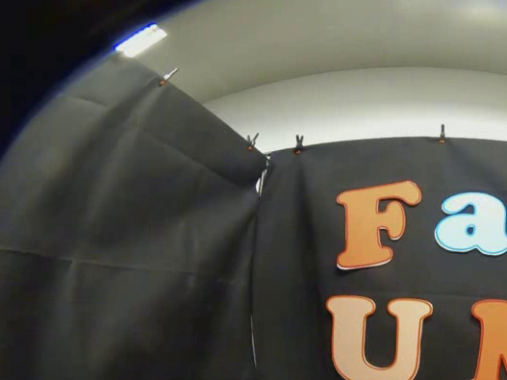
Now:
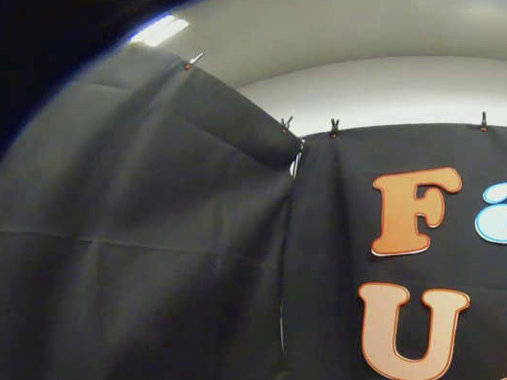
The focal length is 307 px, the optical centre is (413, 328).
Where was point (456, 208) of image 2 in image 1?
[416, 219]
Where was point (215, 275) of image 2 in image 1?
[188, 293]
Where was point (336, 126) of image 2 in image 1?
[300, 142]
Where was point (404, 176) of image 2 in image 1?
[366, 191]
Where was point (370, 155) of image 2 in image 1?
[333, 170]
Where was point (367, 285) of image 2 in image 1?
[334, 298]
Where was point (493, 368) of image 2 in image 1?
[459, 371]
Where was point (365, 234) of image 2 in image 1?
[330, 248]
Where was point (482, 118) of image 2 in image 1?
[441, 131]
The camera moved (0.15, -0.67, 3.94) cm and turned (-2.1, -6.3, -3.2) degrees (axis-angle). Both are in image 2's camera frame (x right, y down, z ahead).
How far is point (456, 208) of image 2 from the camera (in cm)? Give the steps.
In image 1: (416, 219)
Lens distortion: too large to triangulate
Depth ≈ 81.3 cm
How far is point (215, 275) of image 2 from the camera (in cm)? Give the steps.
In image 1: (188, 293)
Lens distortion: too large to triangulate
Depth ≈ 65.1 cm
